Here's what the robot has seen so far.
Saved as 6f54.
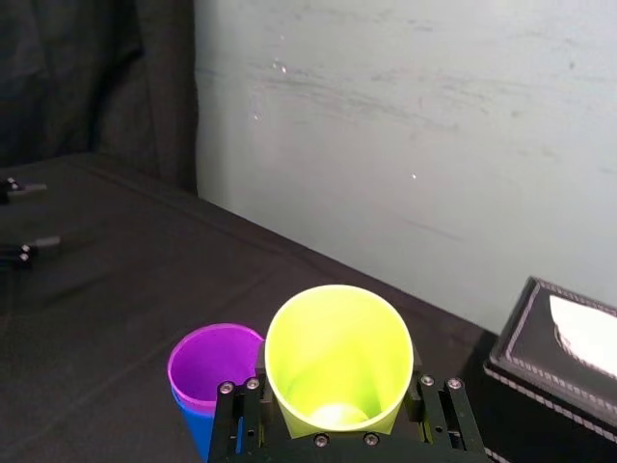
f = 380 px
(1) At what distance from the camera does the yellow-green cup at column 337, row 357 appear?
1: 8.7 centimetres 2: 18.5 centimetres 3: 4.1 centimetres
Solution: 2
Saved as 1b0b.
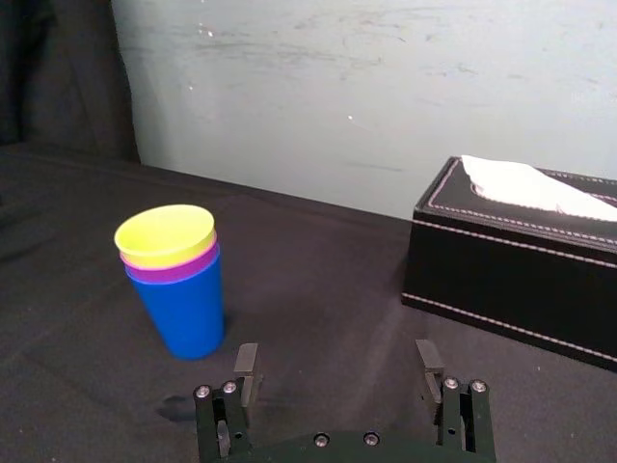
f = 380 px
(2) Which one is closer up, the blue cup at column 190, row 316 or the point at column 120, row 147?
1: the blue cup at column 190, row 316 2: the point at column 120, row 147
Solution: 1
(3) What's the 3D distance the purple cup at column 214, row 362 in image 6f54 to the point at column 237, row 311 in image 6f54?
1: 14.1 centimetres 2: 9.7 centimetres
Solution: 1
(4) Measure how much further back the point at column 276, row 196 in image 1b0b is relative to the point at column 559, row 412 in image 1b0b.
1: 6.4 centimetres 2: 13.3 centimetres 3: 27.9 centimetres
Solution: 3
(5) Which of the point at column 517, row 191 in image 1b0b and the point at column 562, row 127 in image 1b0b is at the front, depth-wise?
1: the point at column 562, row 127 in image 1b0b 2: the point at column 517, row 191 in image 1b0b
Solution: 2
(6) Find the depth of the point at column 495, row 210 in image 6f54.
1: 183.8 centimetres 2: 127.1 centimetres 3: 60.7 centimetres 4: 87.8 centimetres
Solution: 3
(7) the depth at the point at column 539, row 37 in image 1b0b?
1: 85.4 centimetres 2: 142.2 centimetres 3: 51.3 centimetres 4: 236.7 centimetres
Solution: 3
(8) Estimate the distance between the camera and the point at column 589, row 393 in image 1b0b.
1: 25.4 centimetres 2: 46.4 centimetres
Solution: 1
